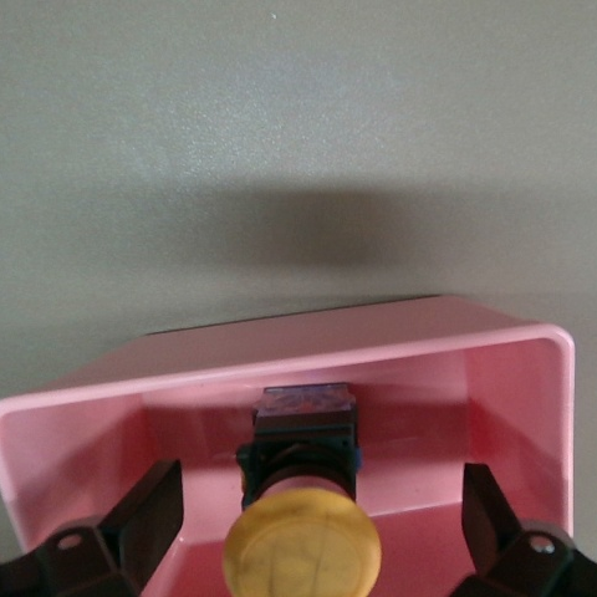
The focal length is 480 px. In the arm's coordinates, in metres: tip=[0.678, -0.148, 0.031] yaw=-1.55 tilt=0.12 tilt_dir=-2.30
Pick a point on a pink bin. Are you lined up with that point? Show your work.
Pink bin: pixel (269, 360)
Spot straight below the gripper: (324, 434)
Gap right in the picture: about -0.014 m
Gap up in the picture: about 0.054 m
Picture right, in the arm's axes = (cos(yaw), sin(yaw)) = (cos(-1.55), sin(-1.55)) = (0.021, -1.000)
Picture up, in the arm's axes = (-sin(yaw), cos(yaw)) = (1.000, 0.021)
Move = gap right * picture right + gap up * picture up = -0.014 * (0.021, -1.000) + 0.054 * (1.000, 0.021) = (0.054, 0.015) m
Target = tip + move = (0.678, -0.148) + (0.054, 0.015) = (0.732, -0.133) m
Length of the move = sqrt(0.054^2 + 0.015^2) = 0.056 m
Lined up (within 0.02 m)? 0.056 >= 0.02, so no
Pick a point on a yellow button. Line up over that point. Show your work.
Yellow button: pixel (302, 545)
Spot straight below the gripper: (324, 434)
Gap right in the picture: about -0.008 m
Gap up in the picture: about 0.015 m, after correcting for the viewing angle (in raw pixels, the point is below the landing spot)
Picture right, in the arm's axes = (cos(yaw), sin(yaw)) = (cos(-1.55), sin(-1.55)) = (0.021, -1.000)
Picture up, in the arm's axes = (-sin(yaw), cos(yaw)) = (1.000, 0.021)
Move = gap right * picture right + gap up * picture up = -0.008 * (0.021, -1.000) + 0.015 * (1.000, 0.021) = (0.015, 0.008) m
Target = tip + move = (0.678, -0.148) + (0.015, 0.008) = (0.693, -0.140) m
Length of the move = sqrt(0.015^2 + 0.008^2) = 0.017 m
Already lined up (within 0.02 m)? 0.017 < 0.02, so yes
